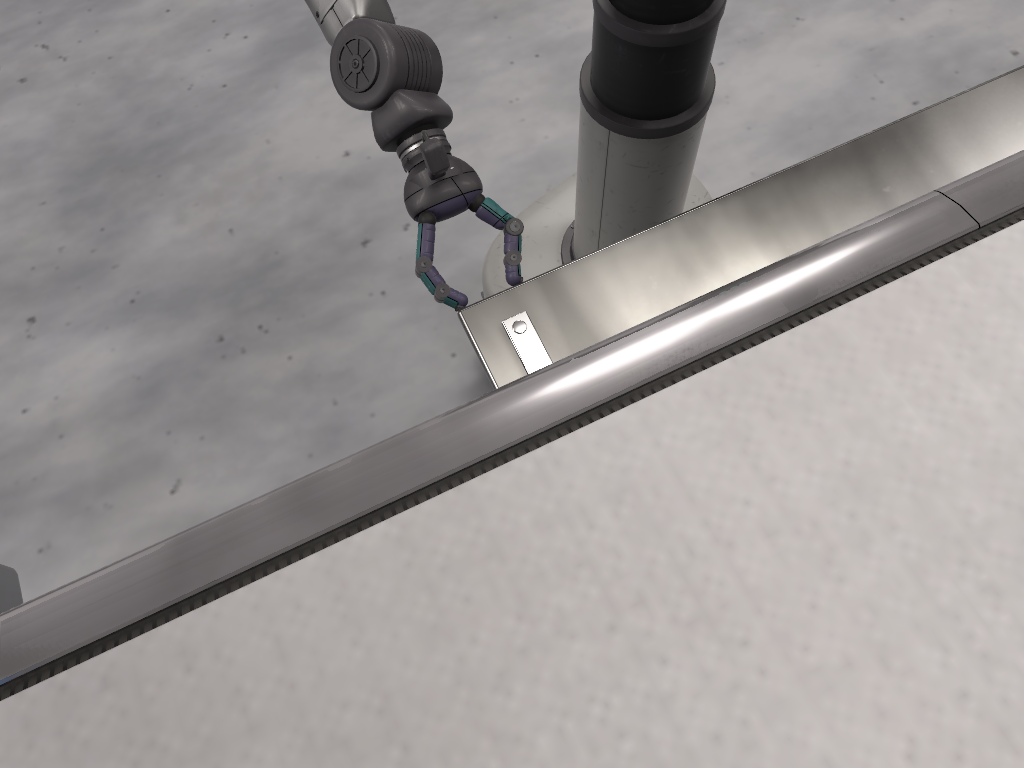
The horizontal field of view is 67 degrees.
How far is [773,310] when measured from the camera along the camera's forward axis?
1.268ft

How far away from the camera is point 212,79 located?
68.96 inches

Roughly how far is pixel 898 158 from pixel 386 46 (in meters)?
0.37

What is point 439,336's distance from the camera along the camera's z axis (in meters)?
1.44

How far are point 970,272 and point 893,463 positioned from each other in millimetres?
117

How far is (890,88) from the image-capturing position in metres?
1.65

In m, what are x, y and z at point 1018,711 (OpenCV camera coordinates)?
(0.199, 0.129, 0.305)

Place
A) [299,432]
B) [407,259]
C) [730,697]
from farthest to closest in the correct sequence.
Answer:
[407,259] → [299,432] → [730,697]

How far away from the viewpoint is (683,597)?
0.33 m

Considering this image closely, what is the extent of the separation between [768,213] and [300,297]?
111.9cm

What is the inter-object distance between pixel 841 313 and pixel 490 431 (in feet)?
0.60

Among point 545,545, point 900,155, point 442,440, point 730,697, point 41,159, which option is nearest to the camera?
point 730,697

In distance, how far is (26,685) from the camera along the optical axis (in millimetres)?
329

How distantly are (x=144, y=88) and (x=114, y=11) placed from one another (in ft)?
0.94

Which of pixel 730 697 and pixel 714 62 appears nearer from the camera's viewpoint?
pixel 730 697

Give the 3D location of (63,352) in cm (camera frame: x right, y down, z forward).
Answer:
(-84.7, -5.9, 146.3)

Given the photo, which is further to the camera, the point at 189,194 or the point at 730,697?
the point at 189,194

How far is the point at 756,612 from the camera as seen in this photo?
1.066 feet

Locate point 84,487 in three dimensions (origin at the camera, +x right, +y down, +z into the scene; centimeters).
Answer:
(-74.2, 18.0, 134.5)

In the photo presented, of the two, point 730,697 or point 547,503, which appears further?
point 547,503

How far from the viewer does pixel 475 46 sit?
1760mm

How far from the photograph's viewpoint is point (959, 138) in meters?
0.56

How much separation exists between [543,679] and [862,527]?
0.15m
